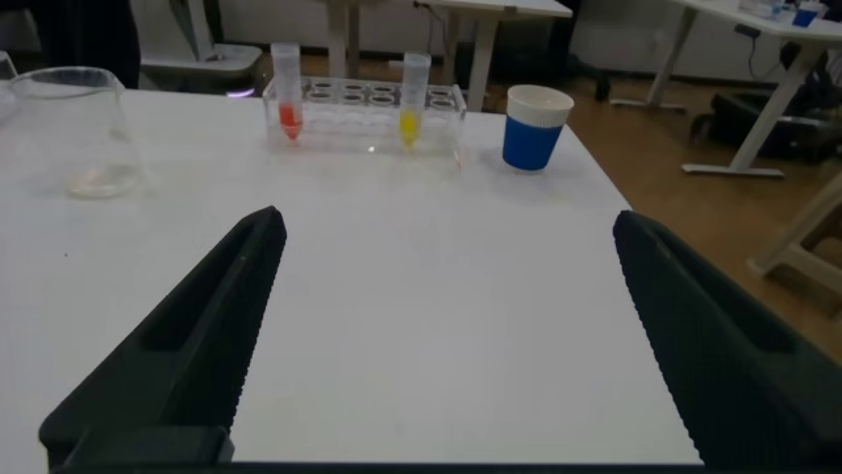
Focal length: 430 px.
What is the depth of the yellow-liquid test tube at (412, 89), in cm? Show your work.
Real size ≈ 11.0 cm
Endpoints: (405, 145), (418, 53)
Size in the image = √((418 - 405)² + (145 - 53)²) = 93 px
Depth = focal length × real size / size in the image = 430 × 11.0 / 93 = 50.9 cm
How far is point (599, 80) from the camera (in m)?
2.897
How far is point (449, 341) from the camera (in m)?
0.331
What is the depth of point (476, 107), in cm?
187.8
